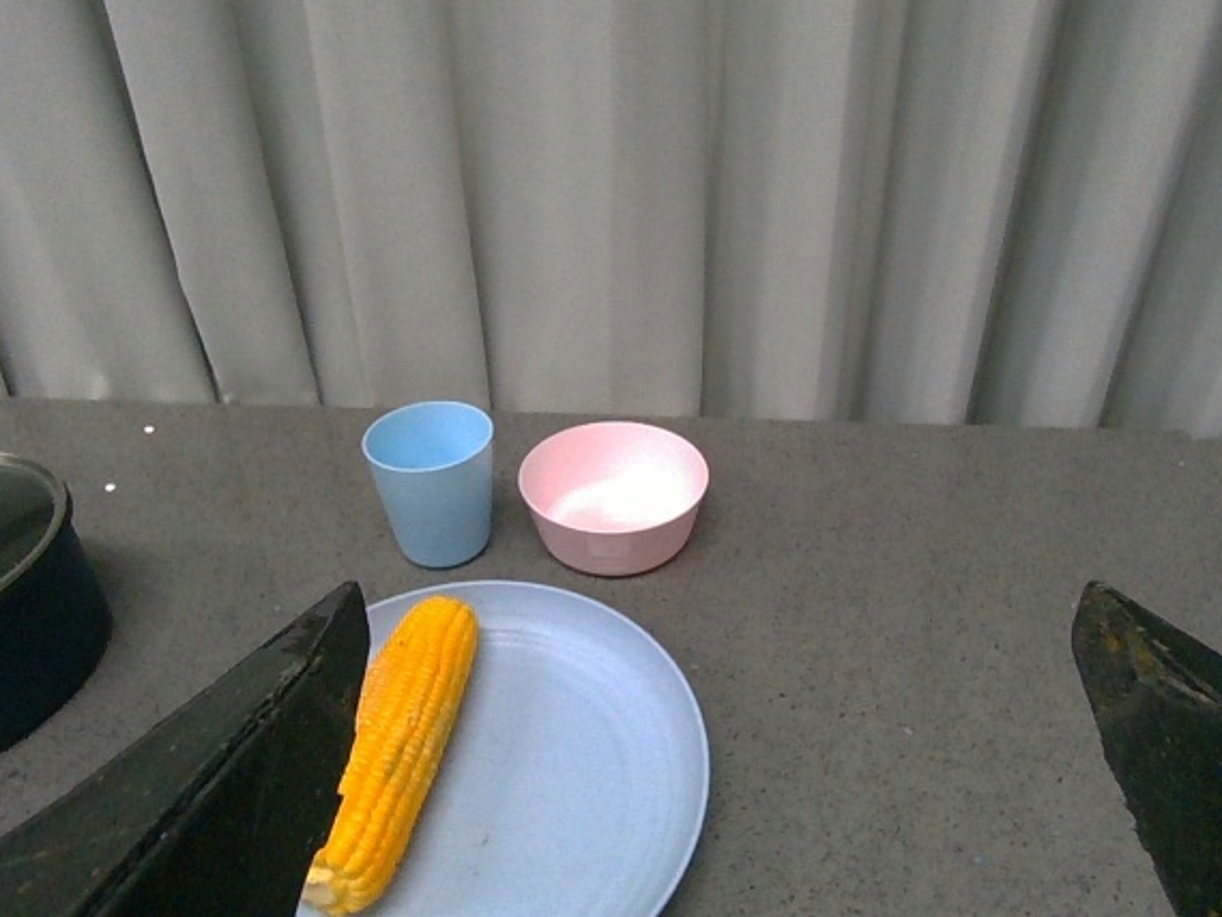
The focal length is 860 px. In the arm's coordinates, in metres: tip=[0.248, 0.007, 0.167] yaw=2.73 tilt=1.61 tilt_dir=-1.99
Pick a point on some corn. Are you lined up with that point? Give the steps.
Corn: pixel (400, 748)
Spot straight below the gripper: below the image
Offset right in the image ~ -0.115 m
Offset up in the image ~ 0.178 m
Image right, in the arm's axes = (cos(yaw), sin(yaw)) = (cos(2.73), sin(2.73)) = (-0.916, 0.400)
Image up, in the arm's axes = (-sin(yaw), cos(yaw)) = (-0.400, -0.916)
Move = offset right * image right + offset up * image up = -0.115 * (-0.916, 0.400) + 0.178 * (-0.400, -0.916) = (0.034, -0.209) m
New position = tip + move = (0.248, 0.007) + (0.034, -0.209) = (0.282, -0.202) m
Distance to move = sqrt(0.034**2 + (-0.209)**2) = 0.212 m
Lined up (within 0.02 m)? 0.212 >= 0.02, so no
